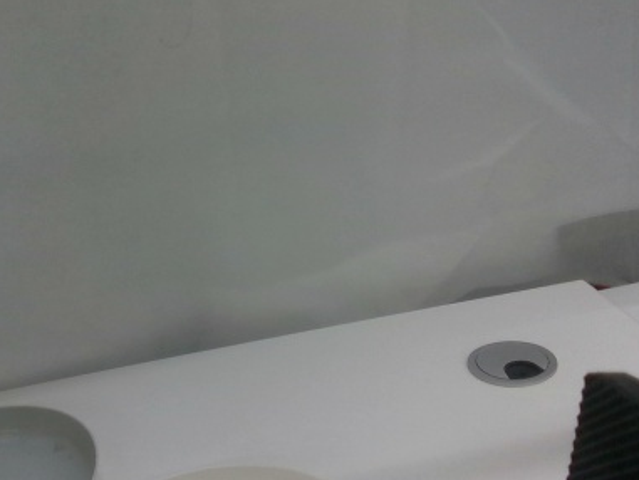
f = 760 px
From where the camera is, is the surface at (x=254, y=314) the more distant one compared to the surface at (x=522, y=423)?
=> Yes.
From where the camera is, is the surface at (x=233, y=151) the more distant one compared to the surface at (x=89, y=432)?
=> Yes.
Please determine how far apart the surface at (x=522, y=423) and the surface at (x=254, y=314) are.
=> 23.9 cm.
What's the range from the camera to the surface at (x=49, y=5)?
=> 51.2 cm.
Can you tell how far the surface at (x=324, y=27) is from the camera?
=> 57.0 cm.
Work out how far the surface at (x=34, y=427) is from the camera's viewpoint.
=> 50.8 cm.
